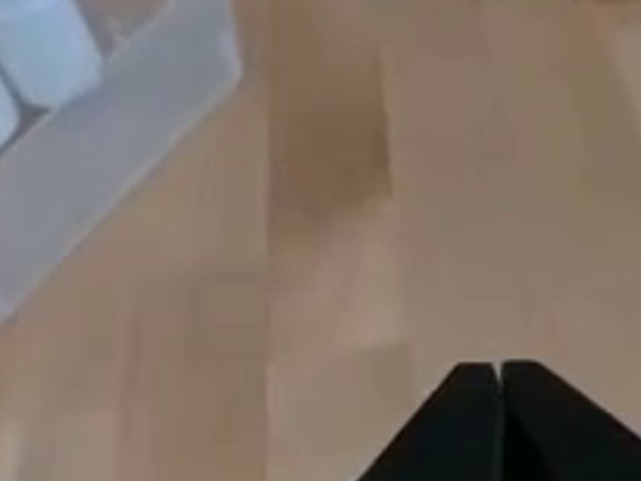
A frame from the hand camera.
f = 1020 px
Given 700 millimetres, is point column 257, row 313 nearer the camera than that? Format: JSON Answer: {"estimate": true}
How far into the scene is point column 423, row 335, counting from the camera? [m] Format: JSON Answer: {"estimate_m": 0.321}
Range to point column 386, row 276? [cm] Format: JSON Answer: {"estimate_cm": 34.1}
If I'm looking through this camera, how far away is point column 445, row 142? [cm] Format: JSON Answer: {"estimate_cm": 37.9}
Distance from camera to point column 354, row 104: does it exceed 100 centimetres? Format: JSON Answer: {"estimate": false}
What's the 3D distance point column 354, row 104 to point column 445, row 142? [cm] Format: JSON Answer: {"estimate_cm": 4.6}
